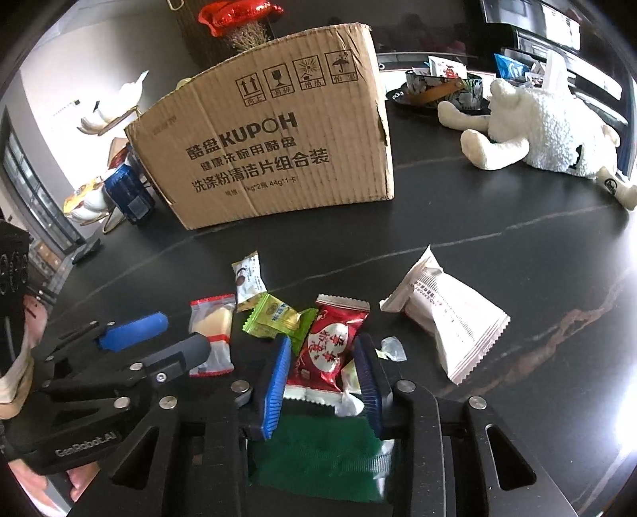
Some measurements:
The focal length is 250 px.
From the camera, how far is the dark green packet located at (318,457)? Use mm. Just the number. 98
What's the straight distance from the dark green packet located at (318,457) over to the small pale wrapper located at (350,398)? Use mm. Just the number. 37
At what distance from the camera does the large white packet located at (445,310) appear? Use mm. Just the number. 114
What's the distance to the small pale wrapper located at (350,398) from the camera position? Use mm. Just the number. 115
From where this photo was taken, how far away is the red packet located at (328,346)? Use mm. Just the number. 124
